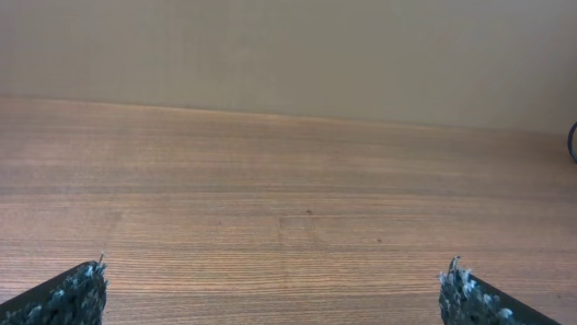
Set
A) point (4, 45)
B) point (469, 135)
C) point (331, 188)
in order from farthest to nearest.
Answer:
point (469, 135), point (4, 45), point (331, 188)

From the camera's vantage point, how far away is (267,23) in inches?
21.99

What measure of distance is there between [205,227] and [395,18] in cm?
45.4

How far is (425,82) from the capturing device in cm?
64.7

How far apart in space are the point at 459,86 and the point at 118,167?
590mm

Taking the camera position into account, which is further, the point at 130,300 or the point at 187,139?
the point at 187,139

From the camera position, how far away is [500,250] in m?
0.396

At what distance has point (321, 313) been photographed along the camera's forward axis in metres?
0.292

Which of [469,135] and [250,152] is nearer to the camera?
[250,152]

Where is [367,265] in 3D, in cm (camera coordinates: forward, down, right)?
(34.6, 10.0, 7.6)

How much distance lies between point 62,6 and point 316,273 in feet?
1.705

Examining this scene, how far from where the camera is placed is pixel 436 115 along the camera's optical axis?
68.6 cm

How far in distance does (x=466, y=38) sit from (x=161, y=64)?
1.698 ft

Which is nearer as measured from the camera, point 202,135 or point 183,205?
point 183,205

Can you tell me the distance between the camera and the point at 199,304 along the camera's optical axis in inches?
11.12

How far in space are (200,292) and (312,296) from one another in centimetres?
9.4

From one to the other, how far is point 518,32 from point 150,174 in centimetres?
64.4

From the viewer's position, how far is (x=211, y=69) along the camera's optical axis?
0.584 m

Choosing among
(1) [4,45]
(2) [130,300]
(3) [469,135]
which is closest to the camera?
(2) [130,300]

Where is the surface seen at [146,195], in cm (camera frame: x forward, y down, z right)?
(39.1, 3.7, -15.8)

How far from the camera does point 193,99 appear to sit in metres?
0.606

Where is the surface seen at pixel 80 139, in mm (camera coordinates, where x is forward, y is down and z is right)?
(471, -31, -282)

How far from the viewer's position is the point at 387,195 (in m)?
0.460
